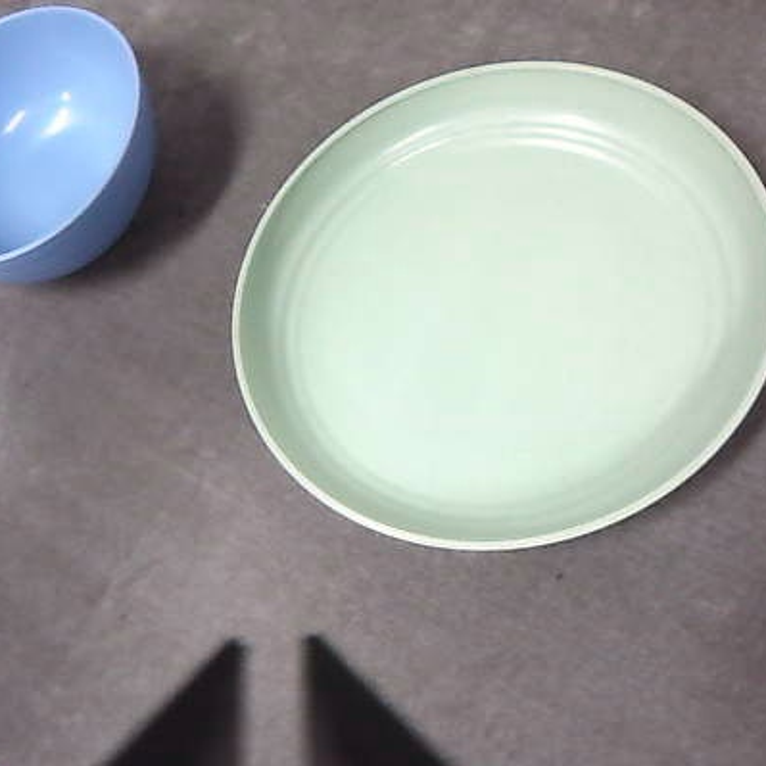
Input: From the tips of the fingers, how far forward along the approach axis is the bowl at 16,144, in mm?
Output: About 370 millimeters along the axis.
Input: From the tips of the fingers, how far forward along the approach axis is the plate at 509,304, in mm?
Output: About 241 millimeters along the axis.
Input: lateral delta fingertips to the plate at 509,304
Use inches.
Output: About 3.7 inches to the right, I think.
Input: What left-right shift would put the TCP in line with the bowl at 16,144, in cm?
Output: Maybe 13.0 centimeters to the left.
